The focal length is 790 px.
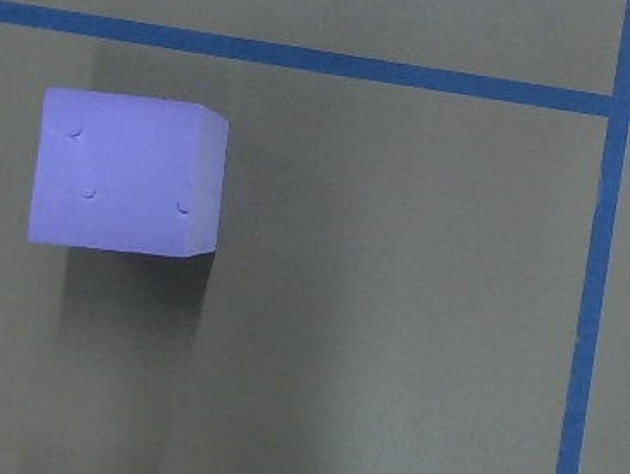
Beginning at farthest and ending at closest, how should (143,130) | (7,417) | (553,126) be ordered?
(7,417)
(553,126)
(143,130)

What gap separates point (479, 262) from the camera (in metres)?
0.366

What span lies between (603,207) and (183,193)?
0.191 m

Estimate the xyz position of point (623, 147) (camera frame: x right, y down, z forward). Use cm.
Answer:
(14.4, -4.2, 35.8)

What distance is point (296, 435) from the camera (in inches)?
14.78

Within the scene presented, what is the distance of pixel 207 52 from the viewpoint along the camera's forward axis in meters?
0.372

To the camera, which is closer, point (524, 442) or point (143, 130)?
point (143, 130)

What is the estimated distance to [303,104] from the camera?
36.9cm

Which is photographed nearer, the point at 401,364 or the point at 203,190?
the point at 203,190

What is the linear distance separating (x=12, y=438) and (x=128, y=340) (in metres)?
0.069

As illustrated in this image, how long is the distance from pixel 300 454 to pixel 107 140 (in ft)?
0.549

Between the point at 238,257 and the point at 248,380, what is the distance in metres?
0.057

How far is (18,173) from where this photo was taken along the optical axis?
14.99 inches

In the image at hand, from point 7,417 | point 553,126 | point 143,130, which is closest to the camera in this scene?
point 143,130

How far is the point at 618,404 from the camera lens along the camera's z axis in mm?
363

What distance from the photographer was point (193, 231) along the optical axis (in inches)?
12.77

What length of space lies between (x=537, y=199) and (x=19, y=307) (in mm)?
245

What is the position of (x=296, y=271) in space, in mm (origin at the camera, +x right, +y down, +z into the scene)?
(-8, 16, 372)

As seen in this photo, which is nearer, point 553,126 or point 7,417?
point 553,126

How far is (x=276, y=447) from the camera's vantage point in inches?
14.81

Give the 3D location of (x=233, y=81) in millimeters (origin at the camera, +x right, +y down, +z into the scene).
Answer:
(-38, -72, 371)

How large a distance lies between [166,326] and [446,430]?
138 millimetres

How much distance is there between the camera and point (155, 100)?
1.029 ft
